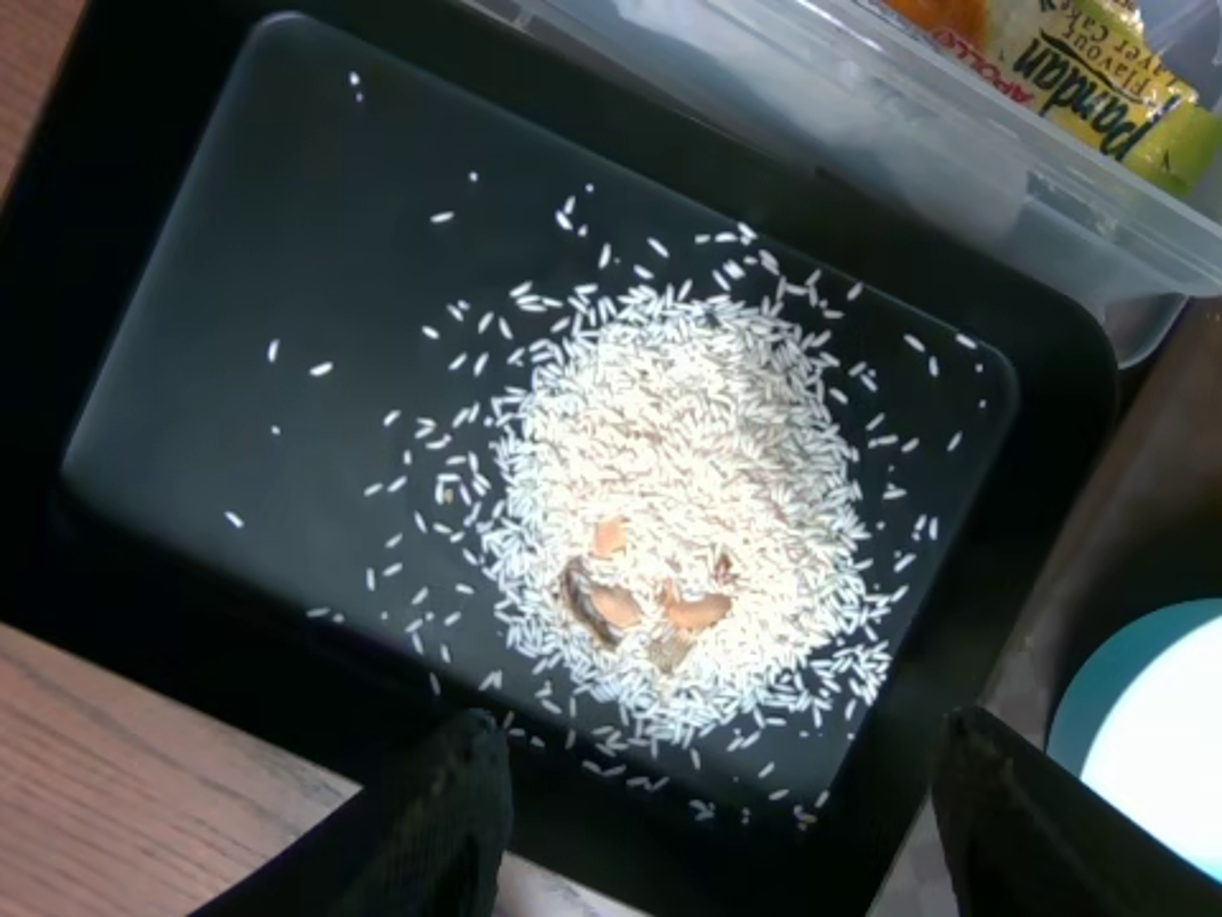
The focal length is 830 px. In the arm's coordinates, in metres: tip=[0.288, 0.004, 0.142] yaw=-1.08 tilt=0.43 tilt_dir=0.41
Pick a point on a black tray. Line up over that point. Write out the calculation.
Black tray: at (8, 546)
Where the gripper would land: (690, 561)
Error right in the image ≈ -0.190 m
Error up in the image ≈ 0.004 m
Image right, in the arm's axes = (cos(yaw), sin(yaw)) = (cos(-1.08), sin(-1.08)) = (0.471, -0.882)
Image up, in the arm's axes = (-sin(yaw), cos(yaw)) = (0.882, 0.471)
Move = error right × image right + error up × image up = -0.190 × (0.471, -0.882) + 0.004 × (0.882, 0.471) = (-0.086, 0.169) m
Target = tip + move = (0.288, 0.004) + (-0.086, 0.169) = (0.202, 0.173) m
Length of the move = √((-0.086)² + 0.169²) = 0.190 m
Already lined up (within 0.02 m)? 0.190 ≥ 0.02, so no
